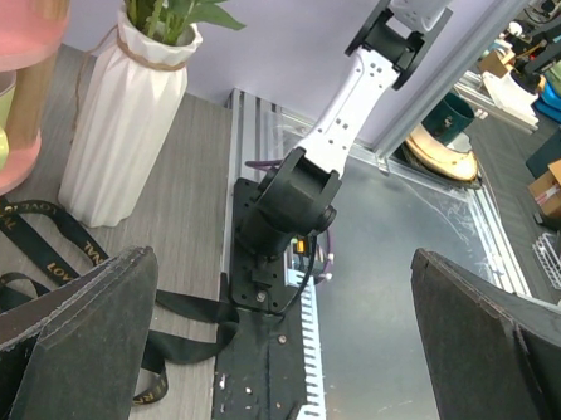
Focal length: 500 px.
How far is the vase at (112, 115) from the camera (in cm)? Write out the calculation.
True size ~ 7.7 cm
Endpoints: (82, 105), (166, 134)
Size in pixels = sqrt((166 - 82)**2 + (134 - 105)**2) = 89 px
Distance = focal length * true size / size in pixels = 500 * 7.7 / 89 = 43.3 cm
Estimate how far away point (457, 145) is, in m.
1.011
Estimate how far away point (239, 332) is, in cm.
53.7
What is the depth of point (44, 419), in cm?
8.0
